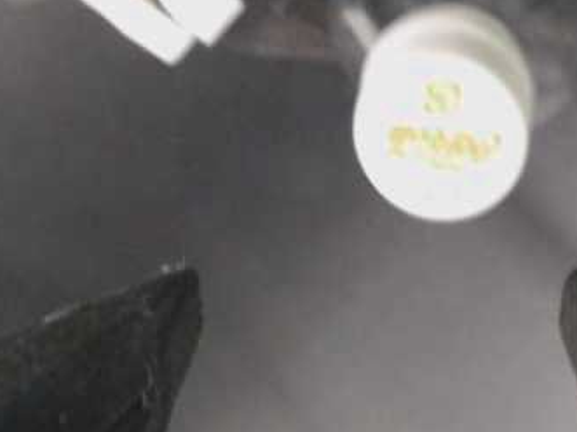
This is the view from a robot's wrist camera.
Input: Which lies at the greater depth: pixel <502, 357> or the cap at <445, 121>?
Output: Pixel <502, 357>
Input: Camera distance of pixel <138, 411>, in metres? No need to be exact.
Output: Approximately 0.13m
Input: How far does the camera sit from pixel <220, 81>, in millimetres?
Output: Approximately 427mm
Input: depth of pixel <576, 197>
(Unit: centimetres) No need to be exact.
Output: Approximately 41cm
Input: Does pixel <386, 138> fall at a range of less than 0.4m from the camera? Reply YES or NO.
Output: YES
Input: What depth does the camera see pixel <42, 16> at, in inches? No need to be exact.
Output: Approximately 17in
